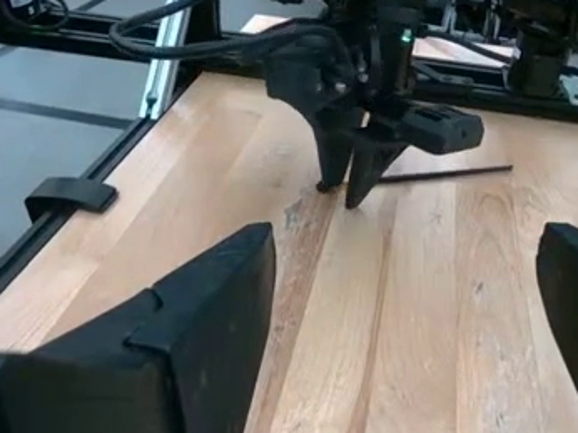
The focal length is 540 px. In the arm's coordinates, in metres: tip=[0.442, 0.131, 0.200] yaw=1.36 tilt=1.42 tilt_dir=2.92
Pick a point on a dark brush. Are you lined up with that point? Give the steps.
Dark brush: pixel (448, 174)
Going straight down, the gripper lands: below the image
Offset right in the image ≈ 0.080 m
Offset up in the image ≈ 0.311 m
Image right, in the arm's axes = (cos(yaw), sin(yaw)) = (cos(1.36), sin(1.36)) = (0.209, 0.978)
Image up, in the arm's axes = (-sin(yaw), cos(yaw)) = (-0.978, 0.209)
Move = offset right × image right + offset up × image up = 0.080 × (0.209, 0.978) + 0.311 × (-0.978, 0.209) = (-0.287, 0.143) m
New position = tip + move = (0.442, 0.131) + (-0.287, 0.143) = (0.155, 0.274) m
Length of the move = √((-0.287)² + 0.143²) = 0.321 m
Lined up (within 0.02 m)? 0.321 ≥ 0.02, so no
